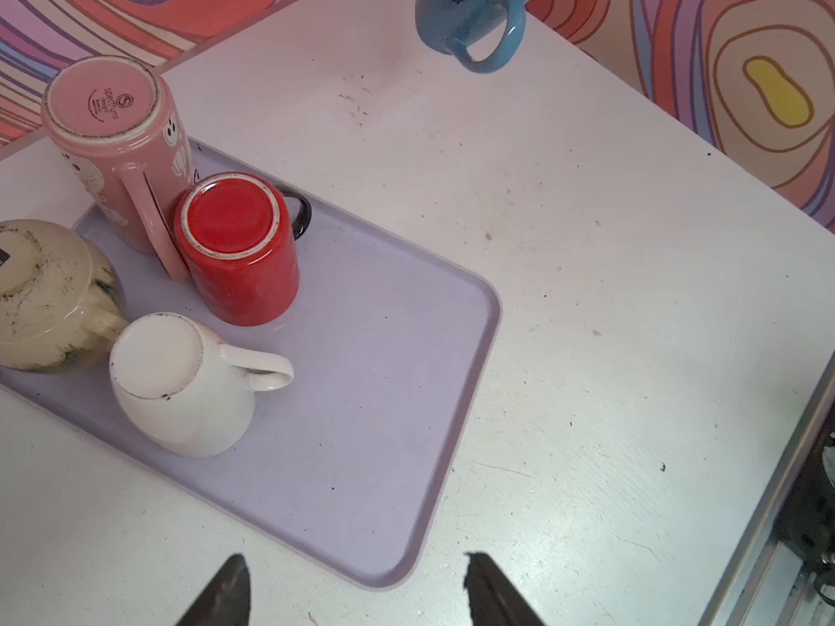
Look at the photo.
Q: How far is the pink mug at (x=110, y=117) from my fingertips in centimetres?
A: 31.8
Q: In the direction the gripper is pointing, how far off is the blue mug at (x=453, y=23) in centimetres?
A: 32.5
Q: To aim straight at the blue mug at (x=453, y=23), how far up or down in the gripper's frame should the gripper travel in centimetres?
A: up: 16.2
Q: Determine the axial distance between the fingertips and the cream mug at (x=186, y=381). I need it in centimetres.
A: 13.7
Q: How far do I need to slide sideways to line up with the blue mug at (x=453, y=23) in centimetres?
A: right: 7.8
Q: Looking down the gripper's axis, how far ahead of the tips is the tray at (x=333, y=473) in centimetres?
A: 18.3
Q: To center the gripper on the cream mug at (x=186, y=381), go left or right?
A: left
